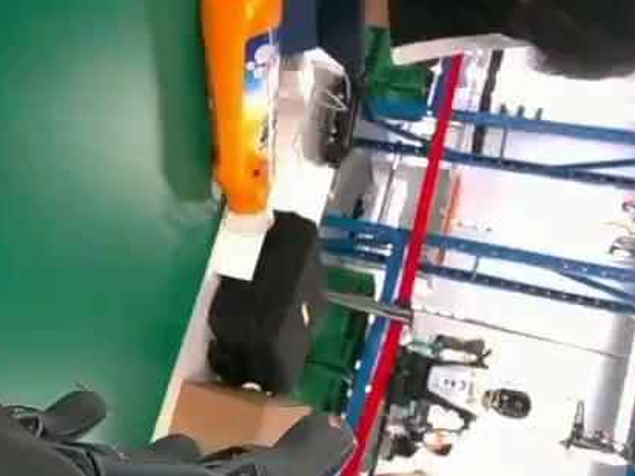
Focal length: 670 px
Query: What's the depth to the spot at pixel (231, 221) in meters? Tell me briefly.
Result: It's roughly 0.892 m from the lens.
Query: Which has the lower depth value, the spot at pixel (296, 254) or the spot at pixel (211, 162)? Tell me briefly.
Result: The closer one is the spot at pixel (211, 162).
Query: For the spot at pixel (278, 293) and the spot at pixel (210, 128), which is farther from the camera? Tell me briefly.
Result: The spot at pixel (278, 293) is deeper.
